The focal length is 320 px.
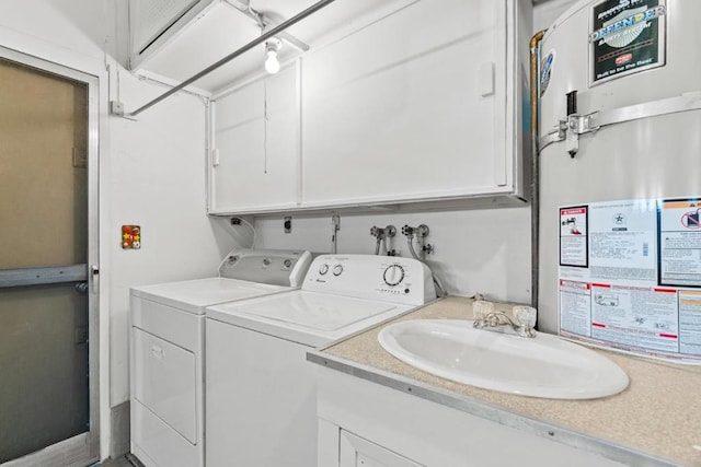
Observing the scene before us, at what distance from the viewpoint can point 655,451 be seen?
1.57ft

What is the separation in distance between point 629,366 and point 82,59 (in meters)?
2.79

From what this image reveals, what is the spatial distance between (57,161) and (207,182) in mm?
833

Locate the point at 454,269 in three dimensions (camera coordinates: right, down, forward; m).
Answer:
(0.55, 0.19, 1.69)

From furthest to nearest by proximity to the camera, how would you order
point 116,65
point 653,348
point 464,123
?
1. point 116,65
2. point 464,123
3. point 653,348

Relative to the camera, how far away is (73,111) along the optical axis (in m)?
1.86

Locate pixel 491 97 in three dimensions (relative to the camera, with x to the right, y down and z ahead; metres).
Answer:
(0.53, -0.51, 1.20)

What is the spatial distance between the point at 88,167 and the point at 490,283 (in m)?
2.32

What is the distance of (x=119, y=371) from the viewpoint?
1.96m

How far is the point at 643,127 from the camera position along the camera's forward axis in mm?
823

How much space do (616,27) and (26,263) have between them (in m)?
2.64

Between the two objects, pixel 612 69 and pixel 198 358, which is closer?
pixel 612 69

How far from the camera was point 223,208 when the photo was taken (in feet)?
7.57

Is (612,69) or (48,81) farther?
(48,81)

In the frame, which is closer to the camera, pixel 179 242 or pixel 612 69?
pixel 612 69

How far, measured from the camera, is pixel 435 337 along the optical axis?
1.10 meters

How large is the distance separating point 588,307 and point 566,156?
456 millimetres

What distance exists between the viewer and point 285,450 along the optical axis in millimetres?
1138

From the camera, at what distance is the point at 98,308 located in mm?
1883

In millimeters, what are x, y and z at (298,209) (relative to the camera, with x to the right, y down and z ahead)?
(-303, -140, 1865)

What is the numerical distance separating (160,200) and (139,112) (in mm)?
563

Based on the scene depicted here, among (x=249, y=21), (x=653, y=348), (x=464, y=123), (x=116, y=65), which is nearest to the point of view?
(x=653, y=348)

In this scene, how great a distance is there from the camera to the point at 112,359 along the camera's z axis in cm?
193
